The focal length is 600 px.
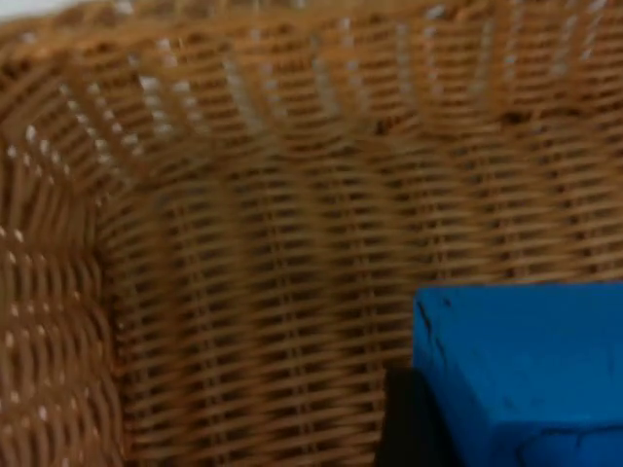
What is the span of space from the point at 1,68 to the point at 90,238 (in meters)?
0.06

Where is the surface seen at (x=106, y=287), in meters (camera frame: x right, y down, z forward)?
(-0.066, 0.014, 0.190)

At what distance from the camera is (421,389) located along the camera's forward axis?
10.2 cm

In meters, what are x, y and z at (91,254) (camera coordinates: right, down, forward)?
(-0.071, 0.003, 0.191)

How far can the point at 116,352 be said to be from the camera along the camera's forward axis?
18.7 cm

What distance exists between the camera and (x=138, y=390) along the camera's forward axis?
18.2cm

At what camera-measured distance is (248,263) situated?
0.19 m

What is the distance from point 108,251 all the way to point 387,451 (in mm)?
139

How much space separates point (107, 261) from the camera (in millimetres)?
192

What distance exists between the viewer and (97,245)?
0.19m

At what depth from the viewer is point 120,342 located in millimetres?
186

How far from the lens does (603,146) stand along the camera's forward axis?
201mm
